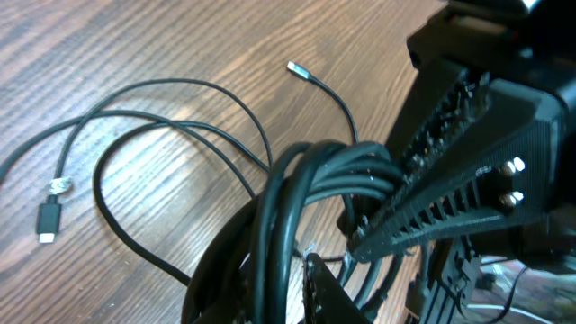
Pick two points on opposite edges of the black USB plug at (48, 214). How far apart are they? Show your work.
Physical size: about 3.4 cm
Edge pixels: (46, 243), (51, 195)
Size in pixels = sqrt((51 - 46)^2 + (243 - 195)^2) = 48 px
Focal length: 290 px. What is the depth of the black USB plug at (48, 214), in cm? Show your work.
Distance from the camera = focal length * physical size / size in pixels = 290 * 3.4 / 48 = 20.5 cm
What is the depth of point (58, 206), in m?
0.210
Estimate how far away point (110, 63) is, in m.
0.248
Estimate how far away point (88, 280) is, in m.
0.215
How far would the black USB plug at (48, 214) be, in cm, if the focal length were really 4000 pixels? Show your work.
Distance from the camera = focal length * physical size / size in pixels = 4000 * 3.4 / 48 = 283.3 cm
